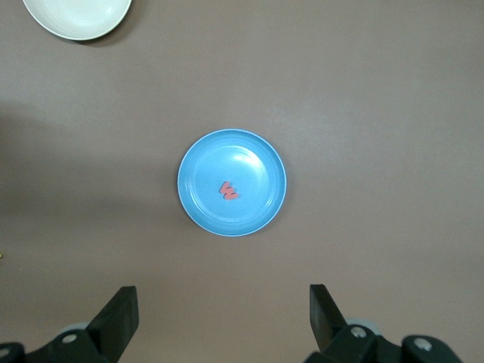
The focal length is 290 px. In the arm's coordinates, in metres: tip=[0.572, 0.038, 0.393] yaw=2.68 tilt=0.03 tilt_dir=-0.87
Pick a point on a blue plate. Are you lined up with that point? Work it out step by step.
Blue plate: pixel (232, 183)
Going straight down, the gripper lands at: (241, 192)
Offset right in the image ≈ -0.016 m
Offset up in the image ≈ 0.018 m
Image right, in the arm's axes = (cos(yaw), sin(yaw)) = (cos(2.68), sin(2.68)) = (-0.895, 0.445)
Image up, in the arm's axes = (-sin(yaw), cos(yaw)) = (-0.445, -0.895)
Move = offset right * image right + offset up * image up = -0.016 * (-0.895, 0.445) + 0.018 * (-0.445, -0.895) = (0.006, -0.023) m
Target = tip + move = (0.572, 0.038) + (0.006, -0.023) = (0.578, 0.015) m
Length of the move = sqrt(0.006^2 + (-0.023)^2) = 0.024 m
Lined up (within 0.02 m)? 0.024 >= 0.02, so no
